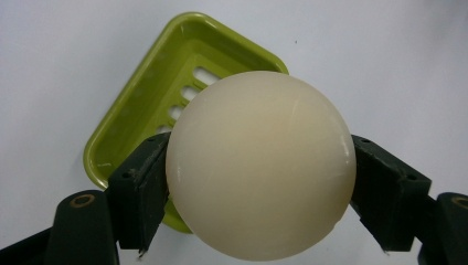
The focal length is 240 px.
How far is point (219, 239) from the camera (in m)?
0.08
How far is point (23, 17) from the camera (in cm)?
18.1
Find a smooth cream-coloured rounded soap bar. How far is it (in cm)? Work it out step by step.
Position in the image: (261, 160)
Opposite edges: (167, 166), (354, 166)
Size in the image = 354 - 167 = 187 px
Real size ≈ 6.2 cm
Depth = focal length * real size / size in the image = 240 * 6.2 / 187 = 8.0 cm
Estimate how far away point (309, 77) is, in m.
0.20
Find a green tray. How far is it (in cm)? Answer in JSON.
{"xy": [199, 52], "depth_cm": 18.5}
